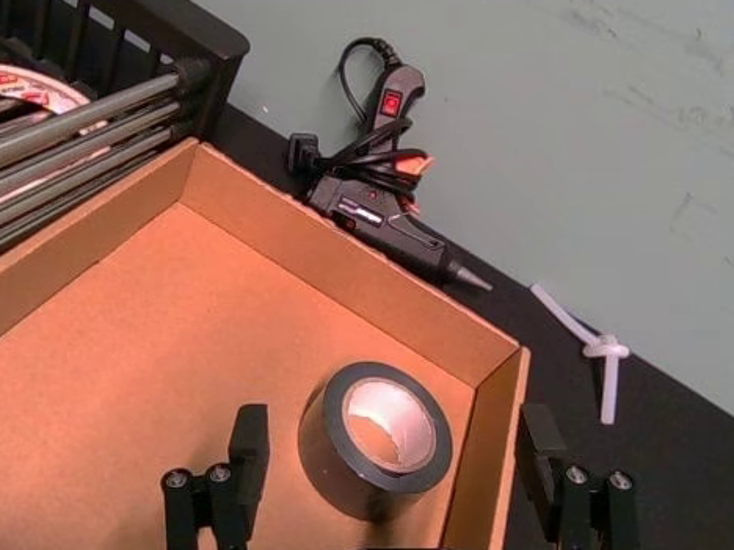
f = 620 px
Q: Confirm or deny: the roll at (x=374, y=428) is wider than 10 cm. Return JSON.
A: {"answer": false}
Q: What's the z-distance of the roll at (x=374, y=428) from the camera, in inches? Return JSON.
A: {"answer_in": 11.0}
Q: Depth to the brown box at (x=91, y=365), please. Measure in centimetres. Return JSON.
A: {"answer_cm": 24.2}
